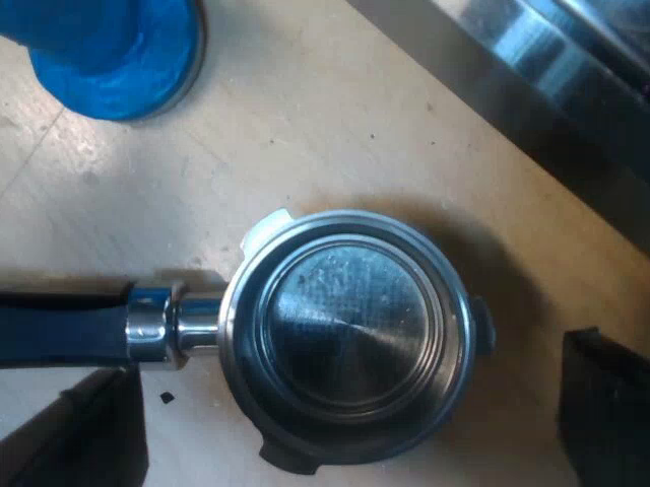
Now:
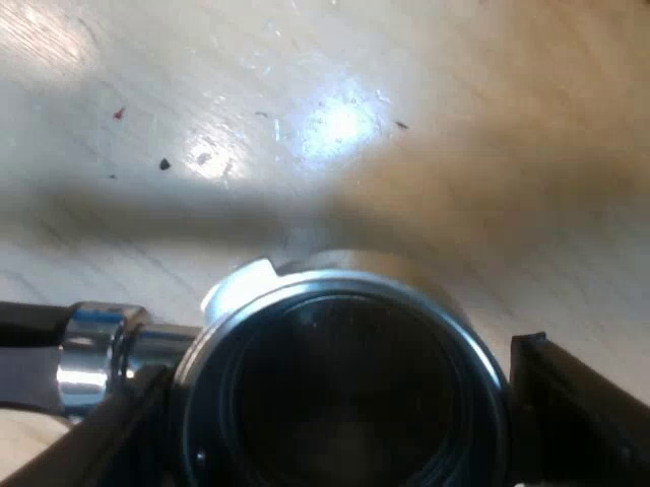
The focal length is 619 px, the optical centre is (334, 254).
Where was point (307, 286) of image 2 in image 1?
moved
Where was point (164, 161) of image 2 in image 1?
[166, 395]
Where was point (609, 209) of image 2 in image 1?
out of view
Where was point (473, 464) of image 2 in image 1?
on the gripper
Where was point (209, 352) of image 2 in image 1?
on the gripper
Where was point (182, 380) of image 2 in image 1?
on the gripper
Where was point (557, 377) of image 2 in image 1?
on the gripper
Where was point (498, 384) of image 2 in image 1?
on the gripper
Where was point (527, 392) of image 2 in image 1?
on the gripper
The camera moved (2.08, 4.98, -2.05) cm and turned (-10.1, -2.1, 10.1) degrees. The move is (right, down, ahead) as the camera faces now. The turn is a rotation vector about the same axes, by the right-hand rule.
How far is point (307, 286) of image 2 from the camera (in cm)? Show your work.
In image 1: it moved, so can't triangulate
Depth by eye ~ 11.1 cm
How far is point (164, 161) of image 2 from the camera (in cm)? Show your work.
In image 1: (166, 395)
Lens distortion: small
Without the rotation = (166, 395) rotated by (10.1, 2.1, -10.1) degrees = (211, 307)
Parallax in y = 307 - 161 = 146 px
Pixels from centre = 307 - 254 = 53 px
Depth = (focal length * move down - pixels from centre * move ahead) / parallax = (619 * 4.98 - 53 * (-2.05)) / 146 = (3082.62 - (-108.65)) / 146 = 3191.27 / 146 = 21.9 cm
